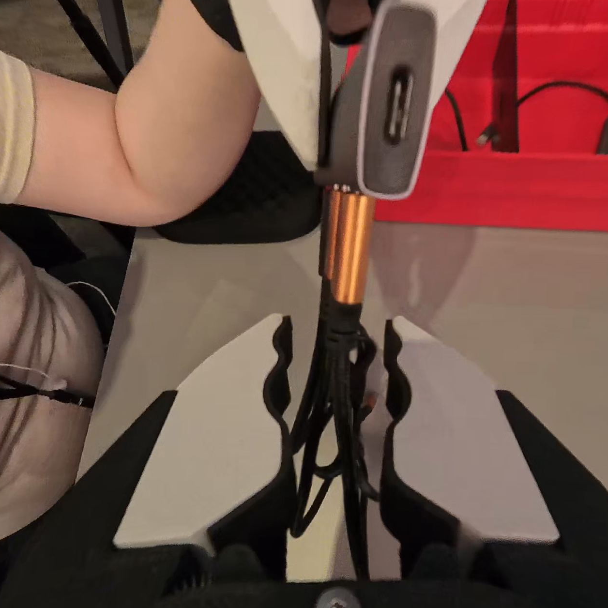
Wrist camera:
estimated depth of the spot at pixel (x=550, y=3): 361 mm
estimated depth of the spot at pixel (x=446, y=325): 329 mm
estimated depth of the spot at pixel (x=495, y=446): 73 mm
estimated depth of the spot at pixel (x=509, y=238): 352 mm
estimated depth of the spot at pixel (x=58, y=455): 424 mm
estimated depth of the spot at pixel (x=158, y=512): 66 mm
